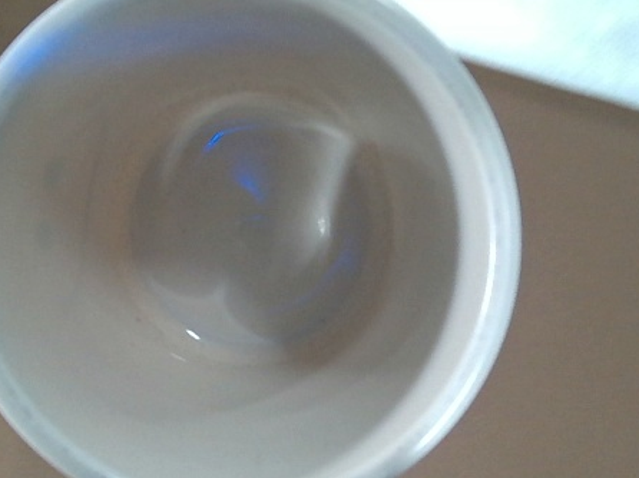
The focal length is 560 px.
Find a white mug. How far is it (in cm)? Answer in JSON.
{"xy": [232, 222], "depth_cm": 17.4}
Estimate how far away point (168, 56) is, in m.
0.12
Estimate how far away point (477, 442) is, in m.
0.23
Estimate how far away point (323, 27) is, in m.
0.11
